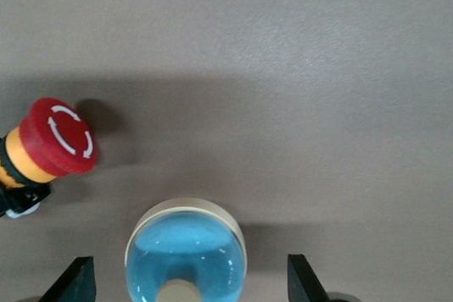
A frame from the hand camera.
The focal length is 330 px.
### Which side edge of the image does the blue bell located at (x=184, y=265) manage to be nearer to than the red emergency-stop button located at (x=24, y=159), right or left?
right

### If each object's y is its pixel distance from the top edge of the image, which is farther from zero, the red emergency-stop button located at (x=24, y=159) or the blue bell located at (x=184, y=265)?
the blue bell

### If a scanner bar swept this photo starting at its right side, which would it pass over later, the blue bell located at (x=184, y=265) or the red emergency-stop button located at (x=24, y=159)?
the red emergency-stop button

